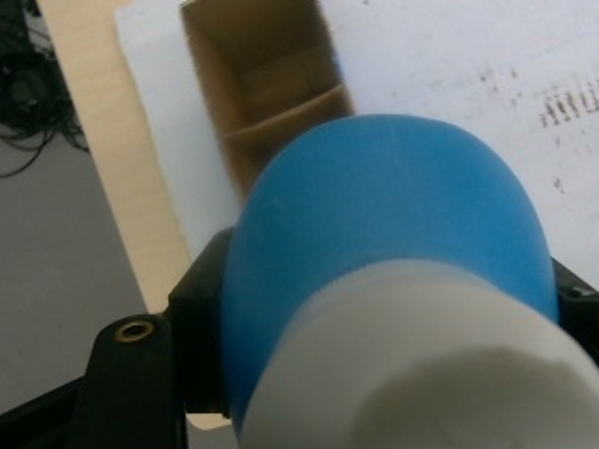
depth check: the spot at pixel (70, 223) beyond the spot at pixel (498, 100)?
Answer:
Yes.
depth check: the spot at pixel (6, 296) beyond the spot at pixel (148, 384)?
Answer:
Yes.
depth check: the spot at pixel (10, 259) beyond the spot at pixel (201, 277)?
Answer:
Yes.
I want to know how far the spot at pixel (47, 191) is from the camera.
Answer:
1.2 m.
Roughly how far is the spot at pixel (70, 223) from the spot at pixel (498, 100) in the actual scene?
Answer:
1.2 m.
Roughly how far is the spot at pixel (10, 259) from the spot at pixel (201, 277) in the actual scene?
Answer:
1.5 m.
